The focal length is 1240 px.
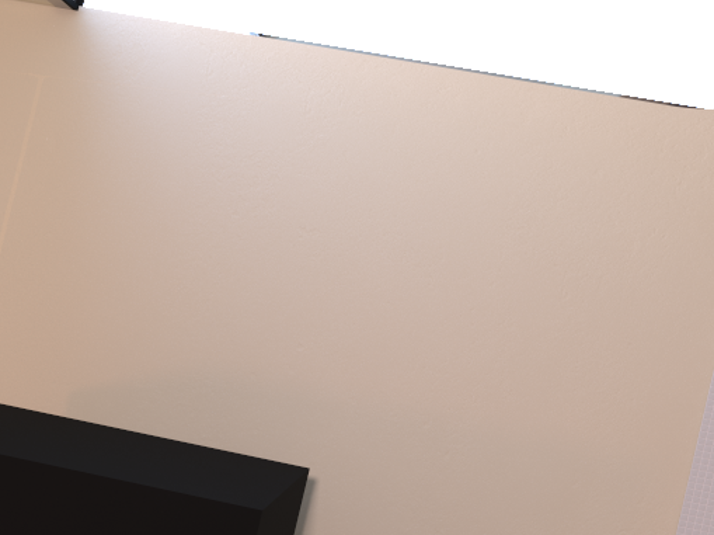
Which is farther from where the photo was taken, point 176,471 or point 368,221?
point 368,221

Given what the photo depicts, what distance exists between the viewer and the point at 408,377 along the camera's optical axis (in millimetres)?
3526

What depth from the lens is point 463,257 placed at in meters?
3.54

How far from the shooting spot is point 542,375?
350 cm

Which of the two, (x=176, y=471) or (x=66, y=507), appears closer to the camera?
(x=66, y=507)

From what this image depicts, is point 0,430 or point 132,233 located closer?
point 0,430

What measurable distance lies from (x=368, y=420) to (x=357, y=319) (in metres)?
0.29

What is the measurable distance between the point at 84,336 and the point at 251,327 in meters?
0.49

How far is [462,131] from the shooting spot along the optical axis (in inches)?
140

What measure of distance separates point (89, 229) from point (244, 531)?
147 cm

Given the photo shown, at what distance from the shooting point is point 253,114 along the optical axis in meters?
3.62

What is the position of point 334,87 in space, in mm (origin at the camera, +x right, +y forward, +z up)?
(-66, 3608, 519)

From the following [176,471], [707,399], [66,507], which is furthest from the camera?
[707,399]

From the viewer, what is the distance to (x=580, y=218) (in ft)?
11.5

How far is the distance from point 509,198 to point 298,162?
62cm

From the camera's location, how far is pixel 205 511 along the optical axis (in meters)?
2.44

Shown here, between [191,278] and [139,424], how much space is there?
1.47 feet

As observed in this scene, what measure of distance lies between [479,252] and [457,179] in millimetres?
217

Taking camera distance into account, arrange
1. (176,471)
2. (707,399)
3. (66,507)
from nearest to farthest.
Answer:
(66,507)
(176,471)
(707,399)

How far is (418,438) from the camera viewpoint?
3.52 meters

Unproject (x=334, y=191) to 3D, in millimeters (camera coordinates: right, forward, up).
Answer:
(-65, 3579, 217)

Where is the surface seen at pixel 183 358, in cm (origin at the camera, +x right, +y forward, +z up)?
(-50, 358, -26)

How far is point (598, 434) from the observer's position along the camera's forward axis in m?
3.48
